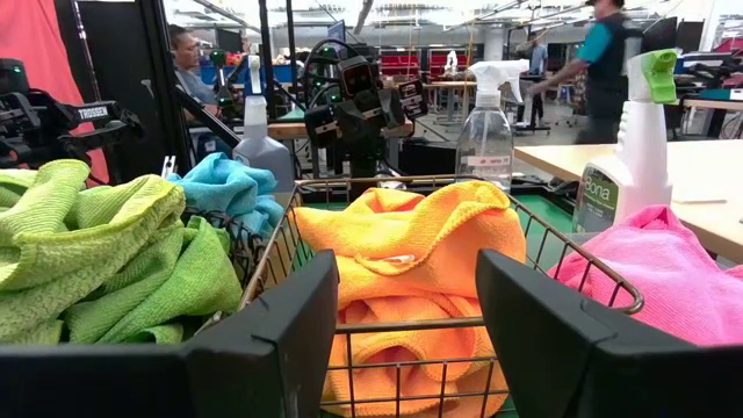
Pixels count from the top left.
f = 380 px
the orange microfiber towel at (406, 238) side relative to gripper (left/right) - right
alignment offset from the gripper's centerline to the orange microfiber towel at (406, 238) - right 19mm / down 75mm
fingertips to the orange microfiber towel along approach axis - 183mm
